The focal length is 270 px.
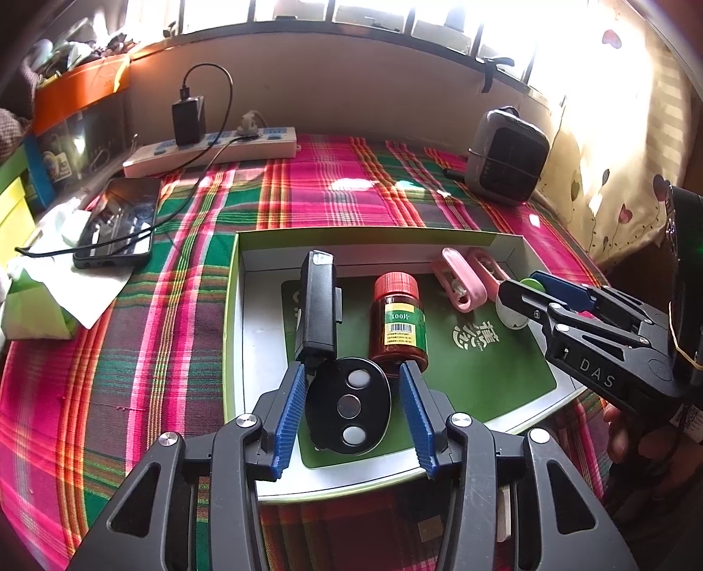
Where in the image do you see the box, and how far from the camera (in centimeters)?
[518, 246], 21.6 centimeters

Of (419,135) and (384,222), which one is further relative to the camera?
(419,135)

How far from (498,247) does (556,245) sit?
0.190 meters

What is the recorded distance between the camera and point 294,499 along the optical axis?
0.072m

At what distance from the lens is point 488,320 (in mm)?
185

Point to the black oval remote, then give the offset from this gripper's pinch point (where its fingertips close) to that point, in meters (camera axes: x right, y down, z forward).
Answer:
(348, 405), offset (-0.001, 0.012, -0.019)

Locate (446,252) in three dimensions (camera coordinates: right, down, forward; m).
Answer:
(0.069, -0.033, 0.186)

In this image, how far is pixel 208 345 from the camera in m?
0.142

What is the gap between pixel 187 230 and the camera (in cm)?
20.0

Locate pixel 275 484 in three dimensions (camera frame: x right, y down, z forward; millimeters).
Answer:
(-35, 86, 100)

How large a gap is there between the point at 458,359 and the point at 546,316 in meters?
0.062

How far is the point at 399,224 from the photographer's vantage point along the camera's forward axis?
0.813ft

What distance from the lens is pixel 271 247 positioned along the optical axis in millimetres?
168

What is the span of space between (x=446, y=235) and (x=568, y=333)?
0.120 meters

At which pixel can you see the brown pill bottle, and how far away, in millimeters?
(398, 325), 132 millimeters

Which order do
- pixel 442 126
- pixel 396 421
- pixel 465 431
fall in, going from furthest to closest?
1. pixel 442 126
2. pixel 396 421
3. pixel 465 431

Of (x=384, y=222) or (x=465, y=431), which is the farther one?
(x=384, y=222)

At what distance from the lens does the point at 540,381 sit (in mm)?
157

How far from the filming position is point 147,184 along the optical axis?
8.84 inches

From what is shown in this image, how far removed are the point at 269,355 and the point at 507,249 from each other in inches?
8.72
